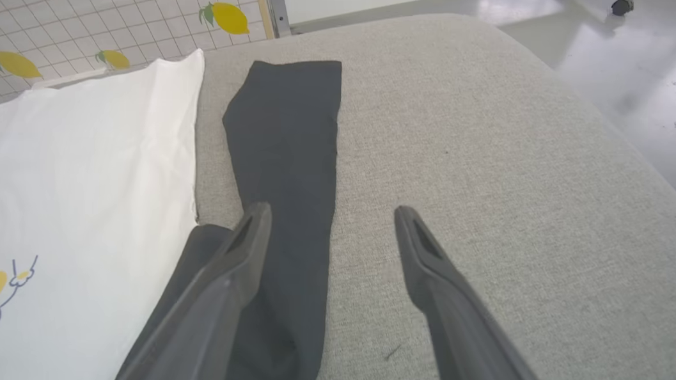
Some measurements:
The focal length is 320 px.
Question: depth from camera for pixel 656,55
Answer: 87.6 centimetres

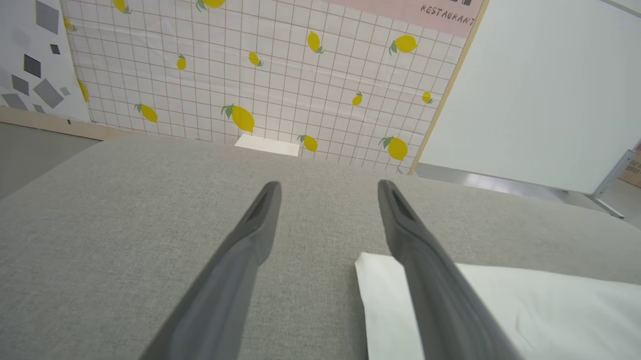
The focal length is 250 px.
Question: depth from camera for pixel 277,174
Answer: 35.4 centimetres

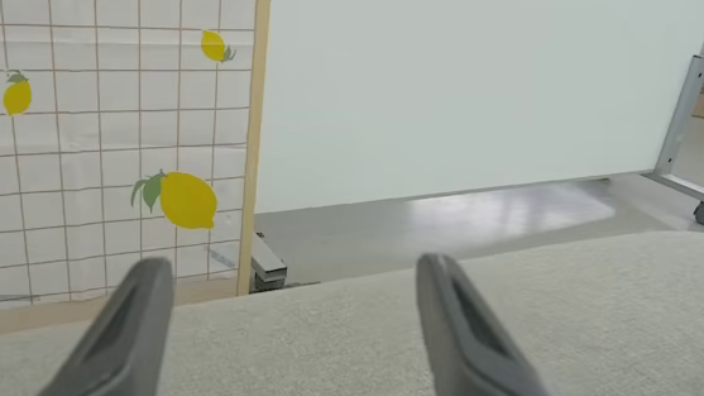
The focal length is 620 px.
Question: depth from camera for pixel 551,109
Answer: 128.5 centimetres

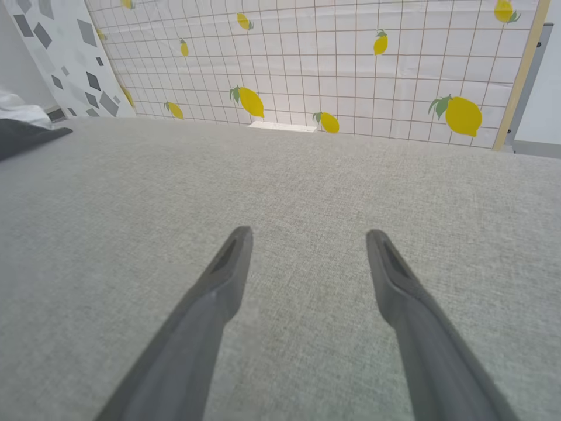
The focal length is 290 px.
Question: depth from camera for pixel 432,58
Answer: 56.7 centimetres

